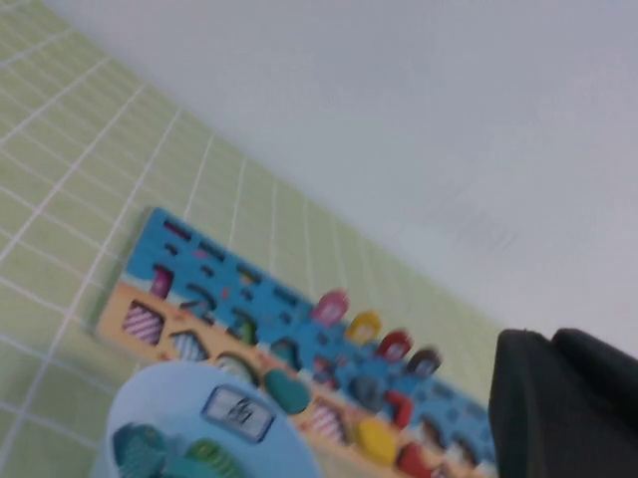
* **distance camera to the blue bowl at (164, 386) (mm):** 322
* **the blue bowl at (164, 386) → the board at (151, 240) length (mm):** 176
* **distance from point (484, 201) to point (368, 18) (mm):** 296
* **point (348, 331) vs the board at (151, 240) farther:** point (348, 331)
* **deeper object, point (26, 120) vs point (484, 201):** point (484, 201)
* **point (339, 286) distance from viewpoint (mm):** 657
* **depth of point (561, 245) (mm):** 878
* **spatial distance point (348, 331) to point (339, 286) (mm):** 100
